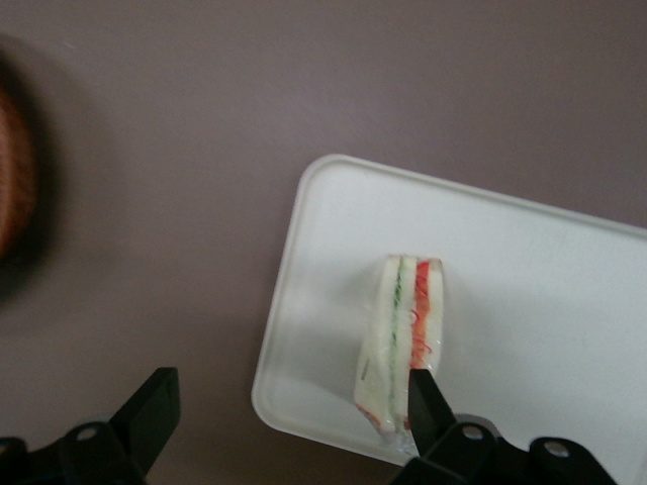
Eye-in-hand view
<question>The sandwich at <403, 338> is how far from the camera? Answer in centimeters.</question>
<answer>About 30.3 centimeters.</answer>
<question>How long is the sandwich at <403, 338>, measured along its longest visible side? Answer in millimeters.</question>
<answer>About 147 millimeters.</answer>
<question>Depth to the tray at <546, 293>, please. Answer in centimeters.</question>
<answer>About 34.3 centimeters.</answer>
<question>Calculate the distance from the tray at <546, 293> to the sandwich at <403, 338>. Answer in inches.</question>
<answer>About 5.6 inches.</answer>
